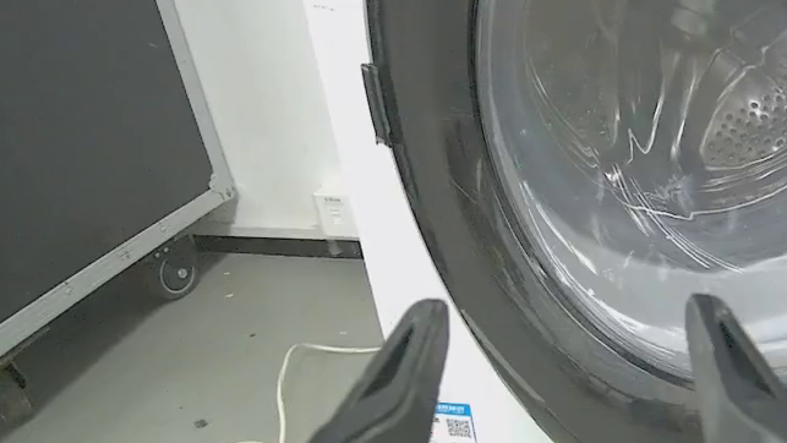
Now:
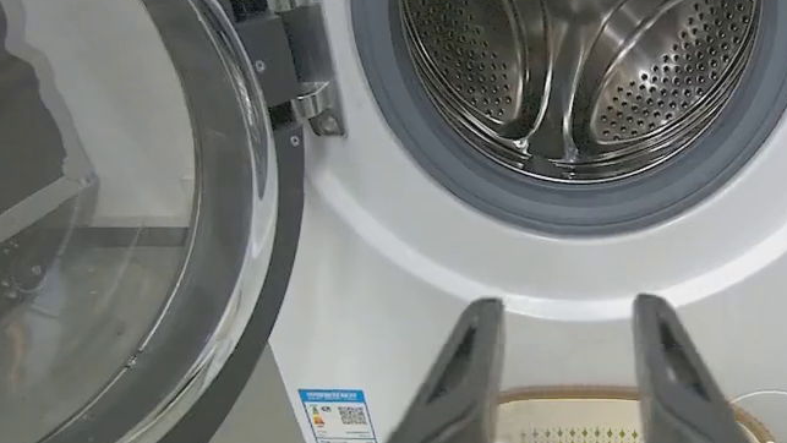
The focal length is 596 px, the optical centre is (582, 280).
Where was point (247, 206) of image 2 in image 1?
moved
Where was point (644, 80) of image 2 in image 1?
[754, 108]
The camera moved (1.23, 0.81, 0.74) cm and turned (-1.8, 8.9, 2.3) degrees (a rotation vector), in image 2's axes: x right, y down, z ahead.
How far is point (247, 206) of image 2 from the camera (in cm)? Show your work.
Same point in image 1: it moved, so can't triangulate
Estimated depth ~ 31.9 cm
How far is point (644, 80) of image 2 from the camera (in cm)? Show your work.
Same point in image 1: (754, 108)
Lens distortion: small
Without the rotation = (754, 108) rotated by (1.8, -8.9, -2.3) degrees = (651, 88)
Disparity in y = 88 - 80 = 8 px, too small to triangulate
Estimated depth ~ 76.3 cm
